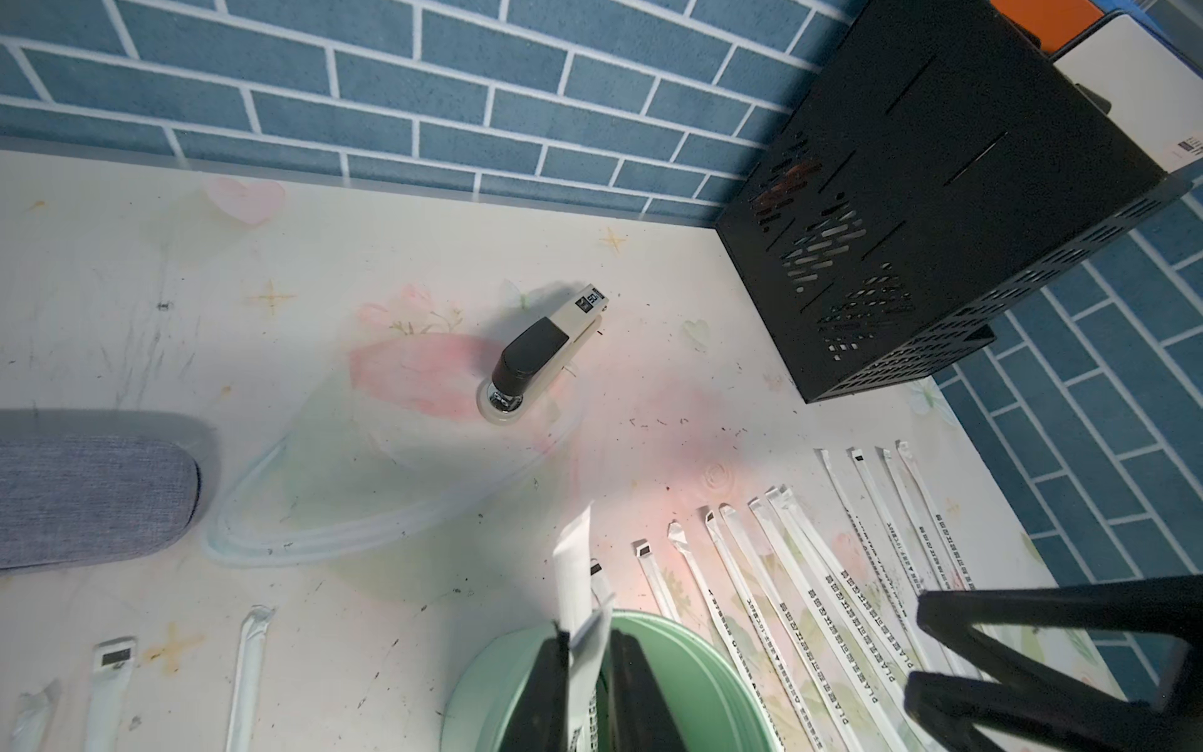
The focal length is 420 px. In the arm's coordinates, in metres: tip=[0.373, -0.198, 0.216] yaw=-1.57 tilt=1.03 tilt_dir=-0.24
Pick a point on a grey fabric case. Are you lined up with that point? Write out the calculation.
Grey fabric case: pixel (98, 497)
Where the gripper would land, going straight down: (588, 641)
Offset right in the image ≈ -0.189 m
Offset up in the image ≈ 0.062 m
Image right, in the arm's axes = (cos(yaw), sin(yaw)) = (cos(-1.57), sin(-1.57)) = (0.001, -1.000)
Image up, in the arm's axes = (-sin(yaw), cos(yaw)) = (1.000, 0.001)
Move = offset right · image right + offset up · image up = -0.189 · (0.001, -1.000) + 0.062 · (1.000, 0.001) = (0.062, 0.189) m
New position = tip + move = (0.373, -0.198) + (0.062, 0.189) = (0.435, -0.009) m
Distance to move = √(0.062² + 0.189²) = 0.199 m
Lined up (within 0.02 m)? 0.199 ≥ 0.02, so no
